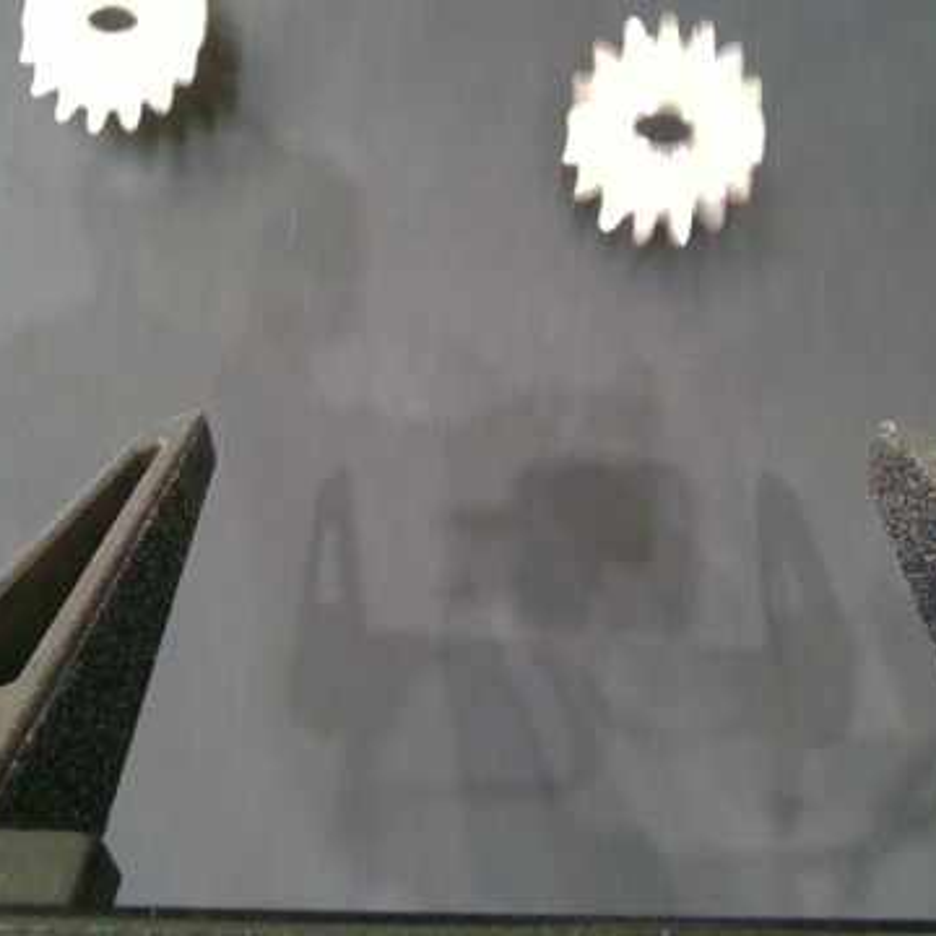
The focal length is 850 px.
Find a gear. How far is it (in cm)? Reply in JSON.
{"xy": [664, 152], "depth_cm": 18.6}
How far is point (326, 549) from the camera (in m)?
0.208
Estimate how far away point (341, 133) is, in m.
0.210
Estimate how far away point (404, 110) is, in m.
0.209
